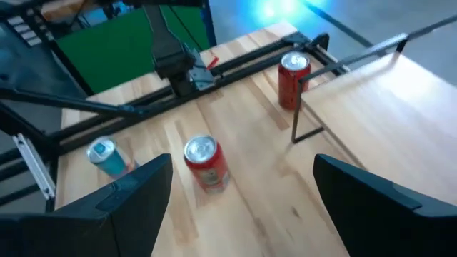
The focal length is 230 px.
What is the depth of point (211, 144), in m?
0.38
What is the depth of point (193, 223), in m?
0.43
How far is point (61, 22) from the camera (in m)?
1.32
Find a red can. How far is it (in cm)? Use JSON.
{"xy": [294, 68], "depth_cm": 45.7}
